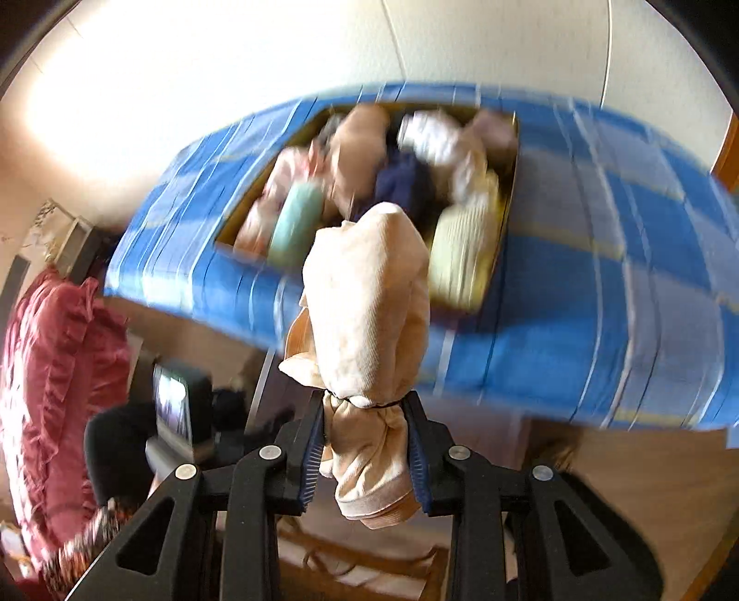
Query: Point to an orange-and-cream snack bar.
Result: not found
